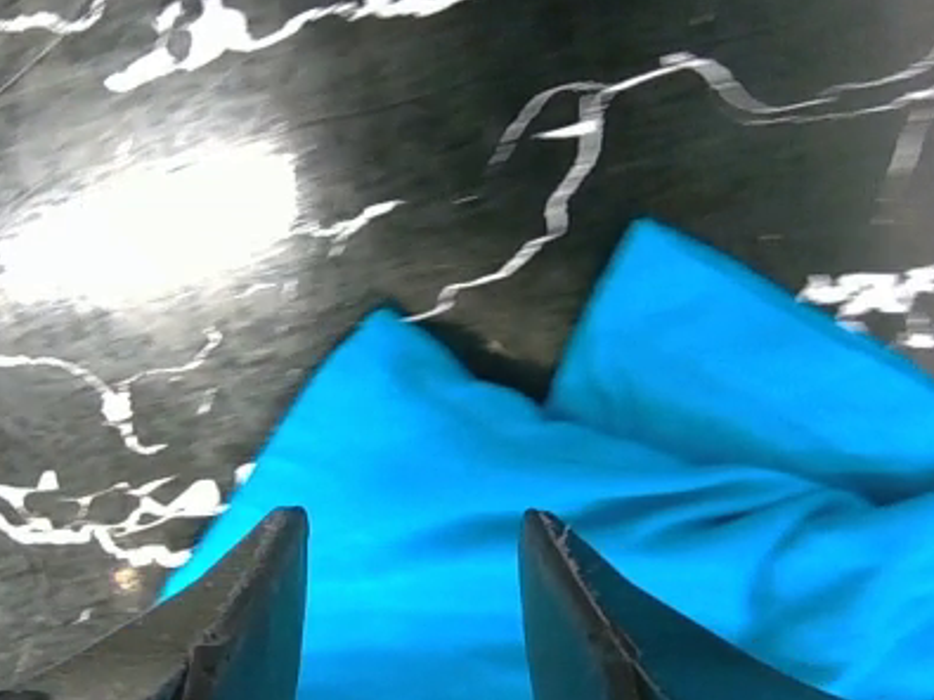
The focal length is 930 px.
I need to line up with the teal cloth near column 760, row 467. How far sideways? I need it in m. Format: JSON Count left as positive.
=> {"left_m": -0.074}
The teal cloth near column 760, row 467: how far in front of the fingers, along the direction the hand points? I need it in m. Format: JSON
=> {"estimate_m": 0.035}
